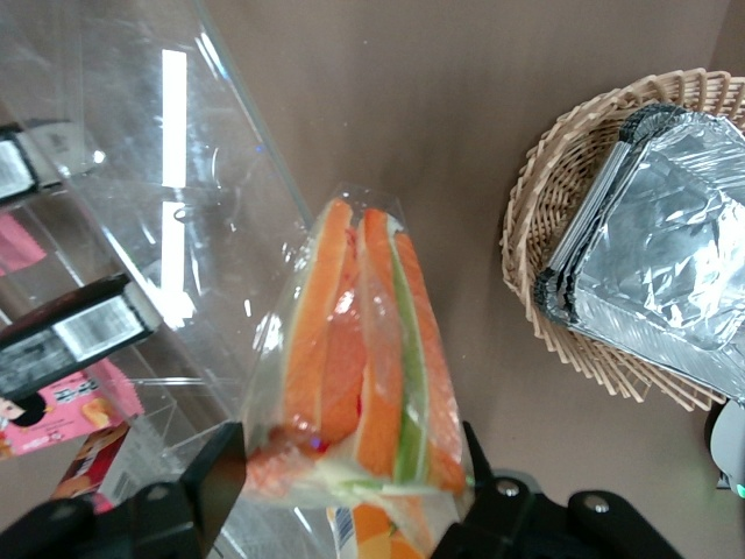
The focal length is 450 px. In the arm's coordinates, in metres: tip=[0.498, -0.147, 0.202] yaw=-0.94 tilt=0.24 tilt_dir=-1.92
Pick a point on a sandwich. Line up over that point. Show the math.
Sandwich: pixel (360, 373)
Spot straight below the gripper: (349, 434)
Error right in the picture: about 0.002 m
Error up in the picture: about 0.037 m
Picture right, in the arm's axes = (cos(yaw), sin(yaw)) = (cos(-0.94), sin(-0.94)) = (0.590, -0.808)
Picture up, in the arm's axes = (-sin(yaw), cos(yaw)) = (0.808, 0.590)
Move = error right * picture right + error up * picture up = 0.002 * (0.590, -0.808) + 0.037 * (0.808, 0.590) = (0.031, 0.020) m
New position = tip + move = (0.498, -0.147) + (0.031, 0.020) = (0.529, -0.127) m
Distance to move = sqrt(0.031^2 + 0.020^2) = 0.037 m
Lined up to begin with (within 0.02 m)? 0.037 >= 0.02, so no
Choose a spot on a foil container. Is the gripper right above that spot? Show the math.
Foil container: pixel (658, 273)
Spot straight below the gripper: (349, 434)
Error right in the picture: about 0.255 m
Error up in the picture: about -0.013 m (measured parallel to the ground, though from here the point appears above the landing spot)
Picture right, in the arm's axes = (cos(yaw), sin(yaw)) = (cos(-0.94), sin(-0.94)) = (0.590, -0.808)
Picture up, in the arm's axes = (-sin(yaw), cos(yaw)) = (0.808, 0.590)
Move = error right * picture right + error up * picture up = 0.255 * (0.590, -0.808) + (-0.013) * (0.808, 0.590) = (0.140, -0.214) m
New position = tip + move = (0.498, -0.147) + (0.140, -0.214) = (0.638, -0.361) m
Distance to move = sqrt(0.140^2 + (-0.214)^2) = 0.256 m
Lined up (within 0.02 m)? 0.256 >= 0.02, so no
